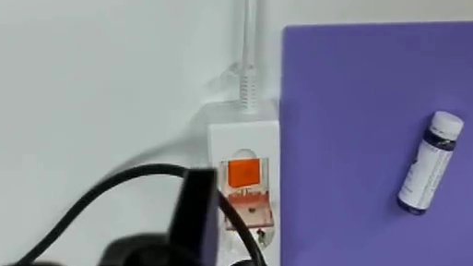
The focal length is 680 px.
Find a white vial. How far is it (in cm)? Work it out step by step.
Position in the image: (434, 152)
Opposite edges: (408, 212), (451, 113)
Span in pixels = sqrt((451 - 408)^2 + (212 - 113)^2) = 108 px
Actual span ≈ 8.2 cm
Distance = focal length * actual span / span in pixels = 680 * 8.2 / 108 = 51.6 cm
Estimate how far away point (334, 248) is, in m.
0.542
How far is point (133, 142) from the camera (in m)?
0.479
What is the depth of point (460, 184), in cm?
53.4
